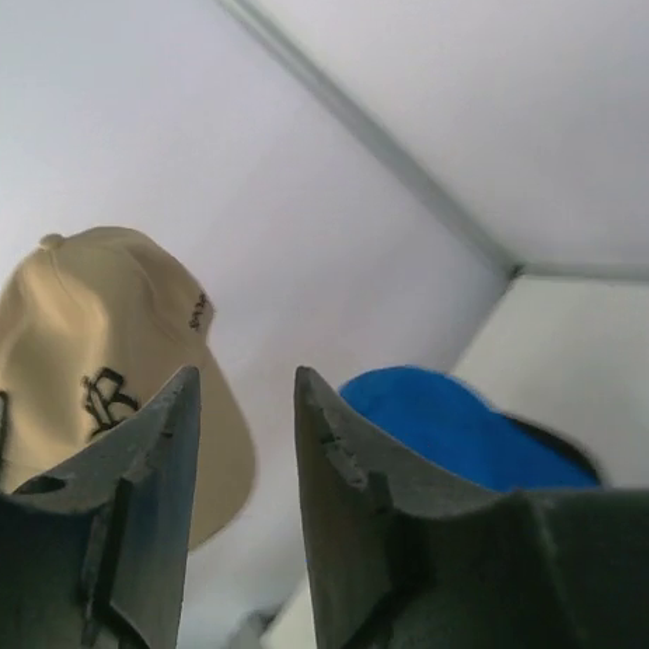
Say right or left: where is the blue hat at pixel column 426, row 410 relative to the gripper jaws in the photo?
right

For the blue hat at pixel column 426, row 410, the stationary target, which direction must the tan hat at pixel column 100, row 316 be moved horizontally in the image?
right

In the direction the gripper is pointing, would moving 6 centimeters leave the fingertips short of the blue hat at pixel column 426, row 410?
yes

